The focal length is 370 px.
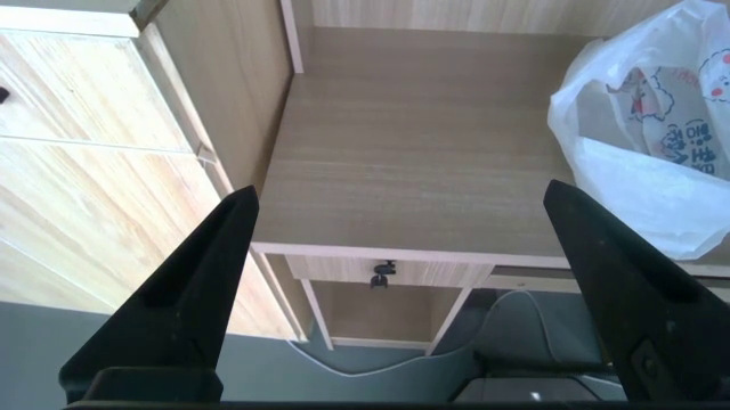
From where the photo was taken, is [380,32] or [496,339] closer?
[380,32]

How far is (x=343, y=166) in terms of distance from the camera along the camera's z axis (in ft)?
1.714

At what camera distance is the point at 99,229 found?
0.574 metres

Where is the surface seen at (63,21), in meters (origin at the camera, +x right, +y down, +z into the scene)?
(-0.217, -0.141, 0.277)

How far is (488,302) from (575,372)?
0.285 meters

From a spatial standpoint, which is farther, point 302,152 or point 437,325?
point 437,325

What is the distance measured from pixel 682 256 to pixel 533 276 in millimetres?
170

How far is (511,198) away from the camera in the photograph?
49.2 cm

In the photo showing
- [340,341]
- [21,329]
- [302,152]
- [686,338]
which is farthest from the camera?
[21,329]

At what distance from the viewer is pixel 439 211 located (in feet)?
1.580

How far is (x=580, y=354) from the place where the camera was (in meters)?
1.052

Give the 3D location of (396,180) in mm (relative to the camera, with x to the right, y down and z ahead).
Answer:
(48, -44, 509)

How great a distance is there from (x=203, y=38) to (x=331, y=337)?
789mm

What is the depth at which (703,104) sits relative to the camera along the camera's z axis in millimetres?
507

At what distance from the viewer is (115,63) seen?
0.306m

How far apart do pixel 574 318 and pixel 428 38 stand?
0.908 meters

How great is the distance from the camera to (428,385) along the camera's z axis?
3.325 ft
